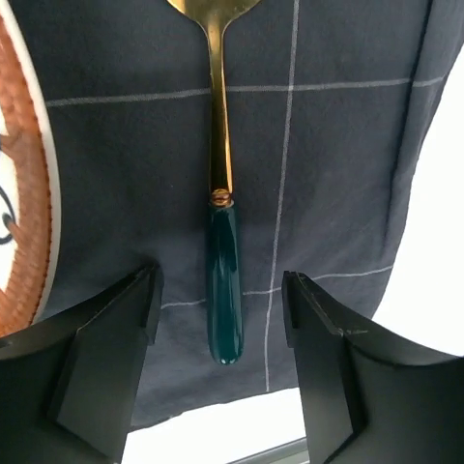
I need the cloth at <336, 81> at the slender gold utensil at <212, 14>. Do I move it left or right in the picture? Left.
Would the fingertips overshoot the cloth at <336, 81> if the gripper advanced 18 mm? Nope.
